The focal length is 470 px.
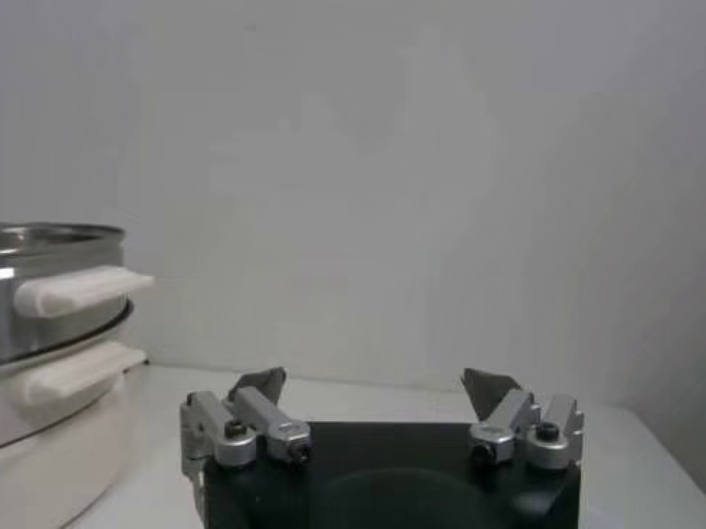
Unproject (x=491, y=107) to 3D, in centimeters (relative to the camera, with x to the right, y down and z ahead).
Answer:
(16.3, -18.6, 55.6)

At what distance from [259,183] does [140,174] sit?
180mm

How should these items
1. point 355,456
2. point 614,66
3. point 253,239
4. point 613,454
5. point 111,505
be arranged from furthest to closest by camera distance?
point 253,239 → point 614,66 → point 613,454 → point 111,505 → point 355,456

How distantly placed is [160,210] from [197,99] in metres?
0.161

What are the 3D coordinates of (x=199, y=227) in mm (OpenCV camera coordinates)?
(-213, -51, 653)

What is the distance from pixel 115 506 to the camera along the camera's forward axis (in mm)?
389

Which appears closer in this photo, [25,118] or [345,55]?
[345,55]

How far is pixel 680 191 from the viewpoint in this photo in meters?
0.532

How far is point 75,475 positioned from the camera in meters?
0.356

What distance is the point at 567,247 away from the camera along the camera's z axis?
564 millimetres

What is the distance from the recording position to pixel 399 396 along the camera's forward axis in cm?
60.2

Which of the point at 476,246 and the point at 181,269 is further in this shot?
the point at 181,269

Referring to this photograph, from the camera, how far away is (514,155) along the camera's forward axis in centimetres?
55.8

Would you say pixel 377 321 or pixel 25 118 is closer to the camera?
pixel 377 321

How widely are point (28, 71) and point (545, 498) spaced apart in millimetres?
831

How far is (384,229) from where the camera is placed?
601 mm

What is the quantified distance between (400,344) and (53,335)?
40.4 centimetres

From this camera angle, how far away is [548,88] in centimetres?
54.1

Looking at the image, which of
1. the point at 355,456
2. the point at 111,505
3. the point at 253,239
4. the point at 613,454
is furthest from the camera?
the point at 253,239

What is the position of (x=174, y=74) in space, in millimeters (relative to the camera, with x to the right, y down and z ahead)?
(-239, -255, 630)

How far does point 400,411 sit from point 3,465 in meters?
0.387

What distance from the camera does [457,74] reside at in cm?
55.7

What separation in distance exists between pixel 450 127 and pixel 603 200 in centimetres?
19.8
